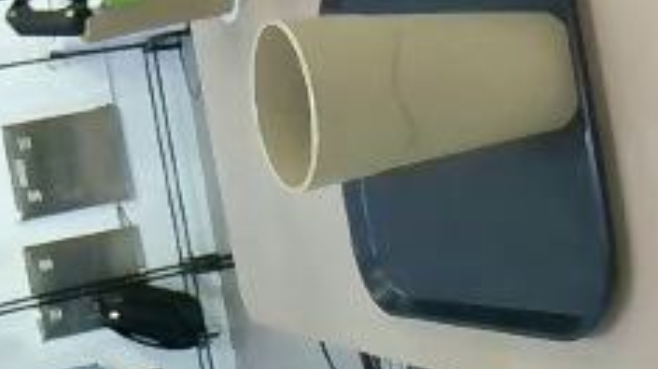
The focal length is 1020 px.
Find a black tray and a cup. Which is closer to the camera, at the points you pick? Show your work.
Black tray: at (494, 239), depth ~ 64.4 cm
Cup: at (362, 99), depth ~ 45.7 cm
Comparison: 45.7 < 64.4
Closer to the camera: cup
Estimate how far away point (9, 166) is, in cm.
413.9
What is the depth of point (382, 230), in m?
0.796
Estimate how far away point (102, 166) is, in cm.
429.2
